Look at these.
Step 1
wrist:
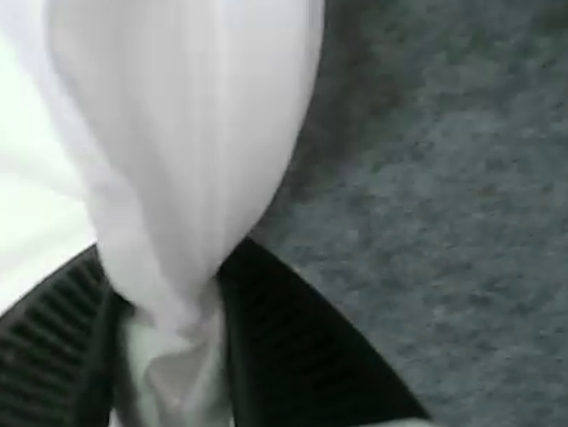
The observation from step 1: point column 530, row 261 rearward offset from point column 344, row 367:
8.3 centimeters.
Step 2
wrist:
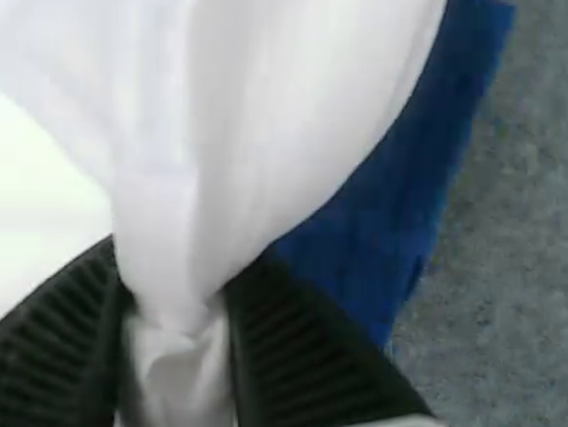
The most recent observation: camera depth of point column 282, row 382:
9.3 centimeters.
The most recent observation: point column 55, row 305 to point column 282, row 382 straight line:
3.8 centimeters.
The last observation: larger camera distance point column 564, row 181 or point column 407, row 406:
Point column 564, row 181.
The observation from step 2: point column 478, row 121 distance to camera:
27.6 centimeters.
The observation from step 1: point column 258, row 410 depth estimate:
8.8 centimeters.
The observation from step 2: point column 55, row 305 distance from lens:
10.1 centimeters.
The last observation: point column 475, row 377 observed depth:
30.7 centimeters.
